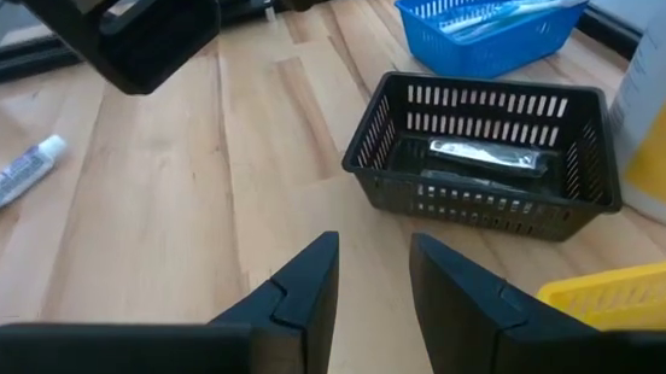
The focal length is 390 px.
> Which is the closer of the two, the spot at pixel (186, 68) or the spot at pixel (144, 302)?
The spot at pixel (144, 302)
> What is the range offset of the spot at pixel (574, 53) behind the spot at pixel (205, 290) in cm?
11.7 cm
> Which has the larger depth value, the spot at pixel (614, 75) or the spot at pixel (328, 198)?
The spot at pixel (614, 75)
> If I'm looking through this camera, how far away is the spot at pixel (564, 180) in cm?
27.1 cm
